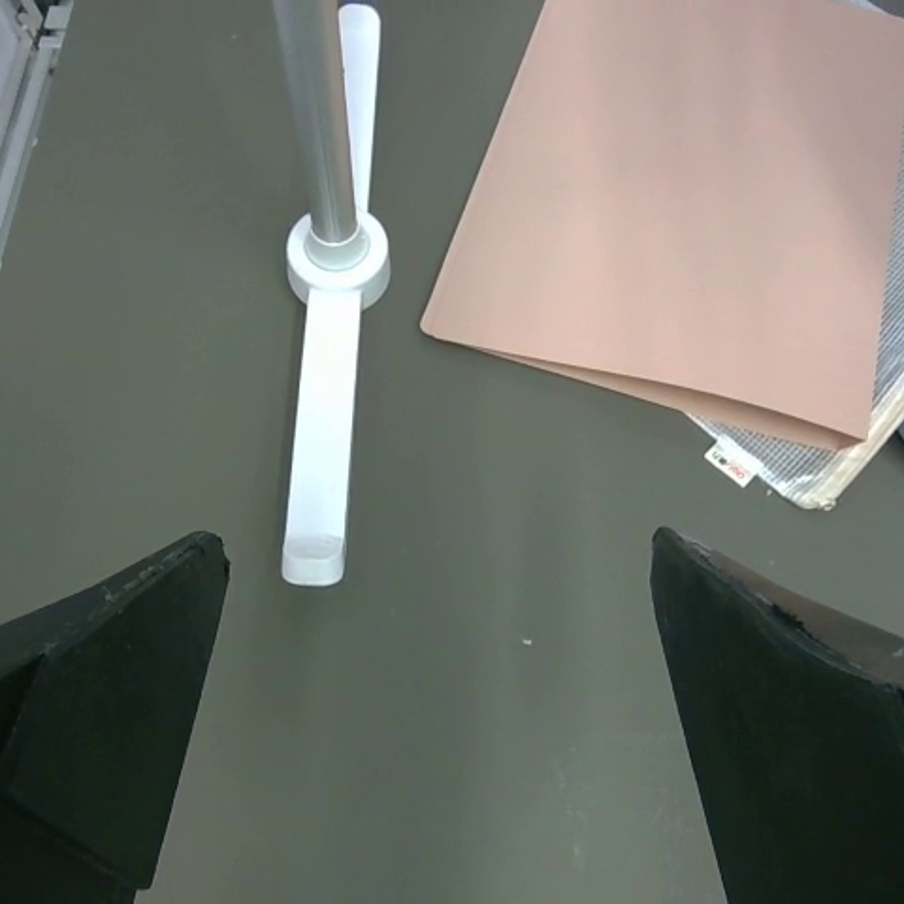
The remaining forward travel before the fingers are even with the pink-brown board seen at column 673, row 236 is 28.5 cm.
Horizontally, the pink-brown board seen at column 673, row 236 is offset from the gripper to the right.
